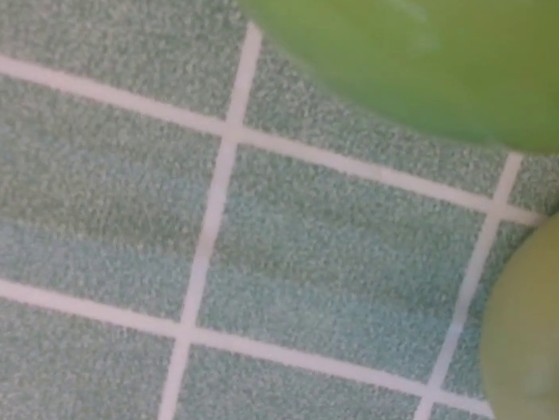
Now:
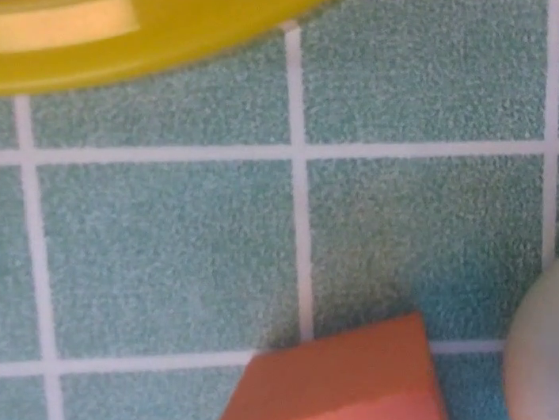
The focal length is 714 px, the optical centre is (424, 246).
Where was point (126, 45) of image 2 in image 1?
out of view
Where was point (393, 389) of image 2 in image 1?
out of view
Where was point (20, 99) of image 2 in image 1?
out of view
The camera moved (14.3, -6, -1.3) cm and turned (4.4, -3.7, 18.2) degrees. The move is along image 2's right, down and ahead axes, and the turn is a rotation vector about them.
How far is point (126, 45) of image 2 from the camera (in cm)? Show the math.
Match in image 1: out of view, so can't triangulate
Depth by eye: about 11.5 cm
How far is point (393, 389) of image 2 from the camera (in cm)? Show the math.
Match in image 1: out of view, so can't triangulate
Depth by eye: about 10.9 cm
